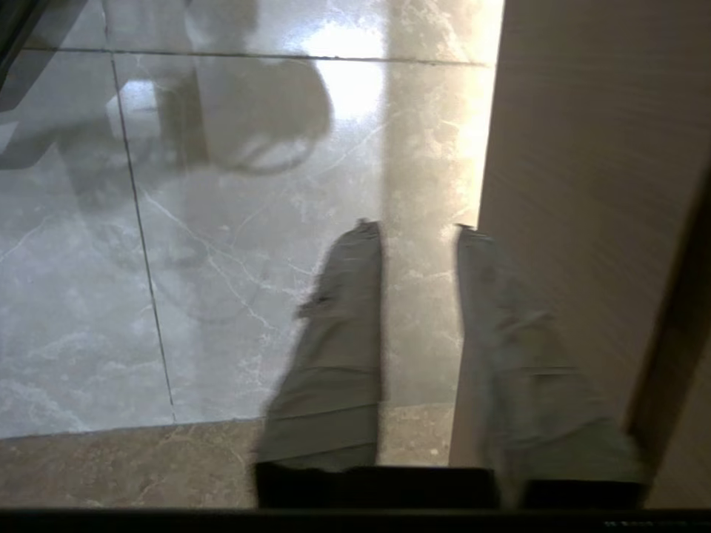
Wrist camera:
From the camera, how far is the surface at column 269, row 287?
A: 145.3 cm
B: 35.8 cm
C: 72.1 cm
C
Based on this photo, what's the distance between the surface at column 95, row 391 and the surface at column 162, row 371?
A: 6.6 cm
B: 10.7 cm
B
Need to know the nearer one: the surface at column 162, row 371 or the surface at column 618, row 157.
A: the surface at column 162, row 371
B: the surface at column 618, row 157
B
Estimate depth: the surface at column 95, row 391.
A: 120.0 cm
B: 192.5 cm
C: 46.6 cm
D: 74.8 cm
D
